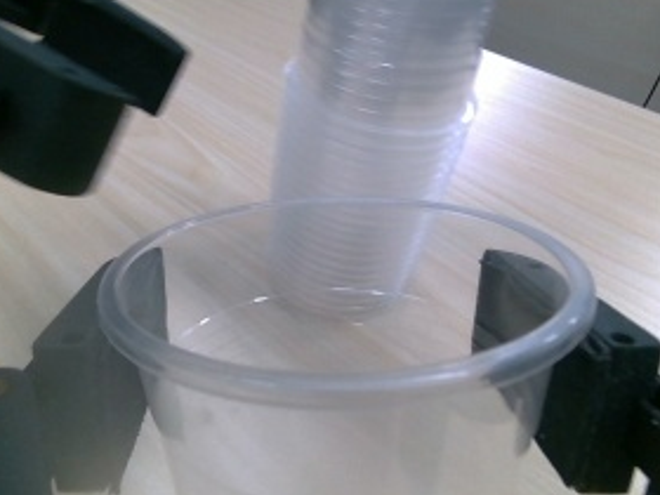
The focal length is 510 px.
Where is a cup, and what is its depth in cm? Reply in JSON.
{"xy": [345, 423], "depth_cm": 5.9}
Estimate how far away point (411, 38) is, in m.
0.15
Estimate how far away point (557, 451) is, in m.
0.08
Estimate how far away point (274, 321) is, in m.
0.14
